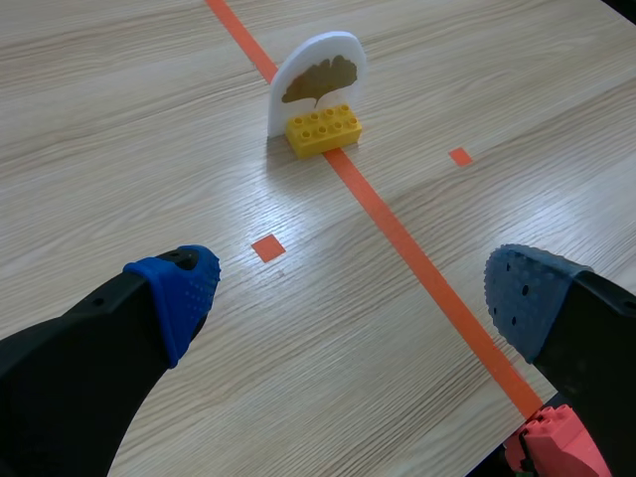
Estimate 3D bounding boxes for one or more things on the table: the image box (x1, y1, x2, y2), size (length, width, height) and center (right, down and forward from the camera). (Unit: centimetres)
yellow toy brick: [285, 104, 362, 159], [6.7, 3.5, 2.4], [0.4, -9.6, 36.4] cm

